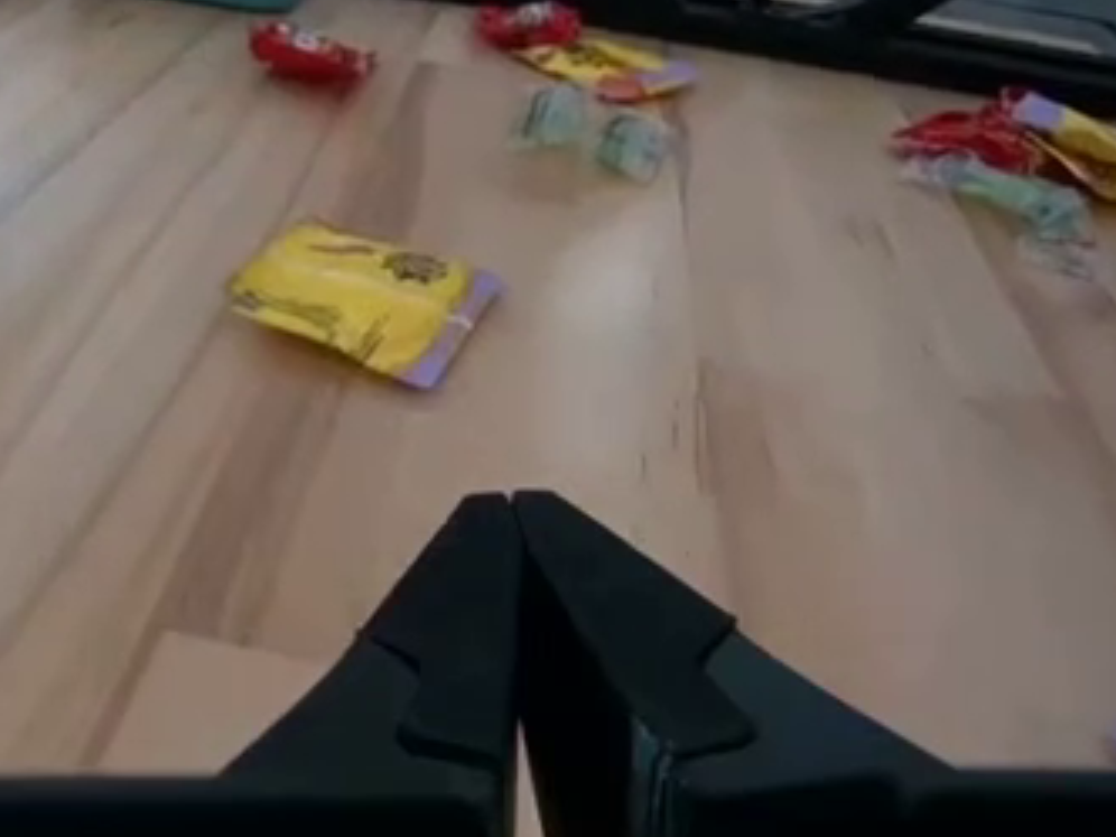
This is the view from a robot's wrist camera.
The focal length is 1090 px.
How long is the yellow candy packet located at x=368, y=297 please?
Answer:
76mm or so.
